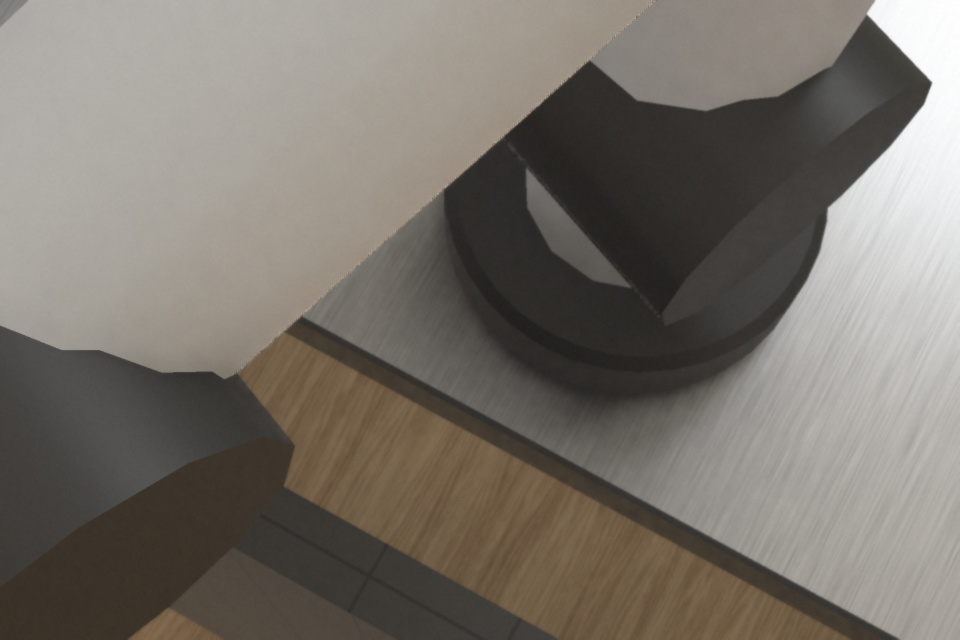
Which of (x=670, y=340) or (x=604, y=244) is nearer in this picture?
(x=604, y=244)

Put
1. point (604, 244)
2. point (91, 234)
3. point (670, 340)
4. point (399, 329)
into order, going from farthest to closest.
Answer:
point (399, 329)
point (670, 340)
point (604, 244)
point (91, 234)

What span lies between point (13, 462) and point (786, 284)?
1.061 feet

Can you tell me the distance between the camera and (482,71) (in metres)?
0.273

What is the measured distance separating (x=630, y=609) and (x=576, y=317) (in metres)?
0.722

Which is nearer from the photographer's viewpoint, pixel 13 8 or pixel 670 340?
pixel 670 340

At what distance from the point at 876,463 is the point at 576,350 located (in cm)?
11.0

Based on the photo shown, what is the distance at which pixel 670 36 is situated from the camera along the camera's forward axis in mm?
395

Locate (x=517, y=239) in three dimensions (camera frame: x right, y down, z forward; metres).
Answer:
(0.012, -0.026, 0.539)

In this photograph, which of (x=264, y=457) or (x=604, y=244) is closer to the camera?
(x=264, y=457)

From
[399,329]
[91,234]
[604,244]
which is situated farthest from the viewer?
[399,329]

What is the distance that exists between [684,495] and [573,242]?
0.095m

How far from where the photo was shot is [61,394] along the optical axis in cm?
27.1

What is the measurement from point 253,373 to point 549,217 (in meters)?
0.772

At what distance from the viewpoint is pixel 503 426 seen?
558 mm

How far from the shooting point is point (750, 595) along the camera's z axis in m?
1.223

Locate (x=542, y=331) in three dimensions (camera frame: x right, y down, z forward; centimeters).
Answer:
(2.0, 0.4, 53.2)

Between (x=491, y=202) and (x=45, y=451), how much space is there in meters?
0.293

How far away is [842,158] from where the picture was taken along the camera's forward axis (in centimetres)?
44.2

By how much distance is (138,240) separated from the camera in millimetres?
271

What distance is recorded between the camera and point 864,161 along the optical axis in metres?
0.472

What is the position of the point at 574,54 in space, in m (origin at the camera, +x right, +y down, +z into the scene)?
(0.016, -0.044, 0.284)

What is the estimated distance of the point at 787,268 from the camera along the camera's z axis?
0.538 m
